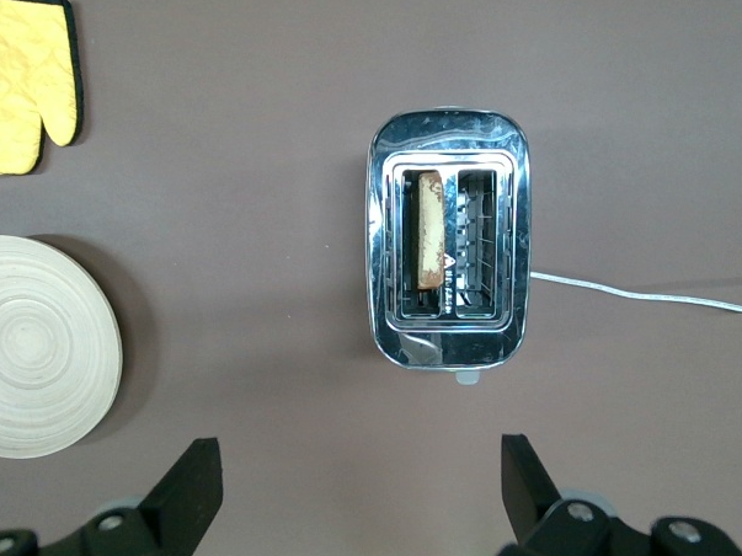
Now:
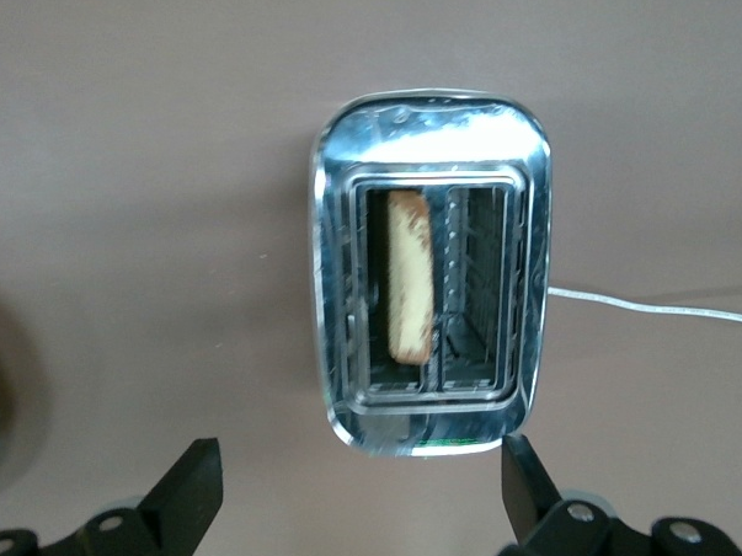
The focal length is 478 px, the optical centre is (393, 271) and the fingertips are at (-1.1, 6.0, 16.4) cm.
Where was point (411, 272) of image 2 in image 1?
[430, 215]
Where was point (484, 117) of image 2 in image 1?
[481, 123]
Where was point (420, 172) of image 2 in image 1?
[438, 160]
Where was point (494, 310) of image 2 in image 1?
[493, 262]
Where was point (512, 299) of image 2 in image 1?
[505, 250]
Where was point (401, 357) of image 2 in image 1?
[424, 278]
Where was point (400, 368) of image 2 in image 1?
[425, 302]
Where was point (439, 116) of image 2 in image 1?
[451, 122]
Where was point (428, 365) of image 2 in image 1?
[445, 292]
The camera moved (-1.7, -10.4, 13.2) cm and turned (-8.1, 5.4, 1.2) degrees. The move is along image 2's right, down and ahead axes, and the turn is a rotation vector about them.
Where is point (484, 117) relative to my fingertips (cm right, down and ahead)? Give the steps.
Match in image 1: (481, 123)
Lens distortion: small
Corrected for the turn = (481, 123) rotated by (8.1, -5.4, -1.2) degrees = (435, 46)
Shift in y = 46 - 117 = -71 px
Pixels from centre = 46 - 271 = -225 px
Depth = (focal length * move down - pixels from centre * move ahead) / shift = (478 * (-10.4) - (-225) * 13.2) / (-71) = (-4971.2 - (-2970)) / (-71) = -2001.2 / (-71) = 28.2 cm
Right of the camera = (x - centre x) * depth / focal length = (484 - 393) * 28.2 / 478 = 5.4 cm
Down from the camera = (y - centre y) * depth / focal length = (117 - 271) * 28.2 / 478 = -9.1 cm
Offset = (right, down, depth) - fingertips = (5.4, -9.1, 28.2) - (-1.1, 6.0, 16.4) = (6.5, -15.1, 11.8) cm
If I closed now, would that point be between the fingertips? no
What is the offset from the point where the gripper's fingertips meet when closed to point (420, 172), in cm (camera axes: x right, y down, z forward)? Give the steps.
Match in image 1: (438, 160)
Lens distortion: small
Corrected for the turn = (438, 160) rotated by (8.1, -5.4, -1.2) degrees = (391, 86)
Shift in y = 86 - 172 = -86 px
Pixels from centre = 86 - 271 = -185 px
Depth = (focal length * move down - pixels from centre * move ahead) / shift = (478 * (-10.4) - (-185) * 13.2) / (-86) = (-4971.2 - (-2442)) / (-86) = -2529.2 / (-86) = 29.4 cm
Right of the camera = (x - centre x) * depth / focal length = (420 - 393) * 29.4 / 478 = 1.7 cm
Down from the camera = (y - centre y) * depth / focal length = (172 - 271) * 29.4 / 478 = -6.1 cm
Offset = (right, down, depth) - fingertips = (1.7, -6.1, 29.4) - (-1.1, 6.0, 16.4) = (2.8, -12.1, 13.0) cm
If I closed now, would that point be between the fingertips? no
